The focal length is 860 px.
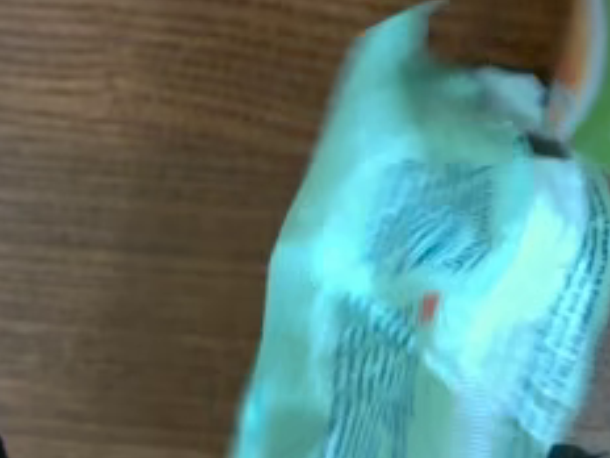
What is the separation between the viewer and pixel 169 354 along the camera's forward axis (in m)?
0.189

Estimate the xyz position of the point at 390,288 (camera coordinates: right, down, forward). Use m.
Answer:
(0.013, 0.009, 0.135)

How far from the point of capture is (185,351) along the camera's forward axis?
190mm

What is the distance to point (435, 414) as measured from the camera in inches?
5.37

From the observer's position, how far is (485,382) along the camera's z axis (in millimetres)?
137

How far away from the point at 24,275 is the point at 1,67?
0.146 ft

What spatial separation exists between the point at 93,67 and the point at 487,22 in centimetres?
8.1

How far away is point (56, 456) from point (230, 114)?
0.087 metres

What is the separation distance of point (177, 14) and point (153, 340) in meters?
0.071

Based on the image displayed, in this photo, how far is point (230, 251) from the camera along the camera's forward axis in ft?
0.603

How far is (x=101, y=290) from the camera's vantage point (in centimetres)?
18.4

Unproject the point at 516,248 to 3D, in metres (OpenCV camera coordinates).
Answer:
(0.032, 0.003, 0.131)

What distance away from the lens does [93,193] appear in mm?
177

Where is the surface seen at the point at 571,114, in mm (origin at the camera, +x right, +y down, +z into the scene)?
(42, -18, 137)

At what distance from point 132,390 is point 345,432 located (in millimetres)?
70

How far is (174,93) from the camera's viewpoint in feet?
0.567

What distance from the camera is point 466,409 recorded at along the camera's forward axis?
0.137m

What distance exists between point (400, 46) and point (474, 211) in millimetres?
51
